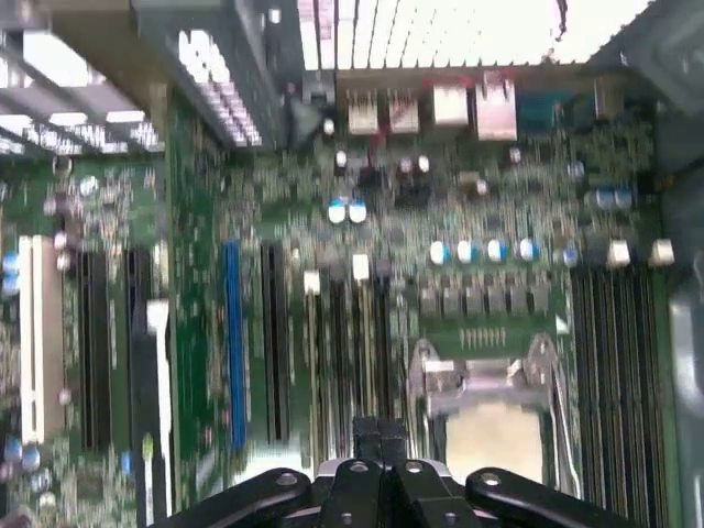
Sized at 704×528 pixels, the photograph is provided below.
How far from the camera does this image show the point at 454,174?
0.677 feet

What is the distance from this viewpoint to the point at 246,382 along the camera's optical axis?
0.200 metres

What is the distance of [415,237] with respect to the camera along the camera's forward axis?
0.205 meters

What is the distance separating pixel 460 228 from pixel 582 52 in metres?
0.084

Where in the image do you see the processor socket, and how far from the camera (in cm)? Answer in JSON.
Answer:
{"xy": [491, 433], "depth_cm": 19.5}

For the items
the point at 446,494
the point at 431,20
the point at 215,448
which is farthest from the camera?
the point at 215,448

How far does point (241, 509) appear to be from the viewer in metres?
0.093

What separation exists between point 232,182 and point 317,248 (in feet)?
0.165

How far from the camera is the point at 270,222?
0.666ft

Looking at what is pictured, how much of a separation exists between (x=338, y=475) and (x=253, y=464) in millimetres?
103

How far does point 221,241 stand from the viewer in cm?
18.5

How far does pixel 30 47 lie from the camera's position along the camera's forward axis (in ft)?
0.379

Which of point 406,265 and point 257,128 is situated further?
point 406,265

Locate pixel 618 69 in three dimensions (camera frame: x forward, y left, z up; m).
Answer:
(0.176, -0.110, 0.082)

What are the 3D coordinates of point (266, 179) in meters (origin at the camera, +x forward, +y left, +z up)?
(0.204, 0.039, 0.042)

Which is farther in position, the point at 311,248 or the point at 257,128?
the point at 311,248

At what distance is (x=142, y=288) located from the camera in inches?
7.66

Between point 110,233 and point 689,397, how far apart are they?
0.279 metres
